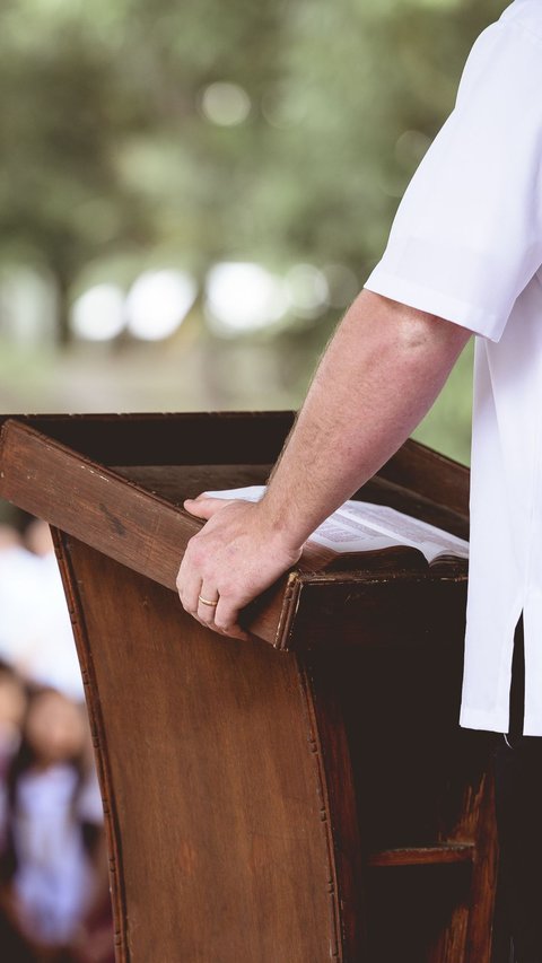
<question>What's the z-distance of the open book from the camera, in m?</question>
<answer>approx. 1.81 meters</answer>
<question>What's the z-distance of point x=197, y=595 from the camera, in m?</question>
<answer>approx. 1.71 meters</answer>
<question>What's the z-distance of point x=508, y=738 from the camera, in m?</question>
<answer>approx. 1.70 meters</answer>
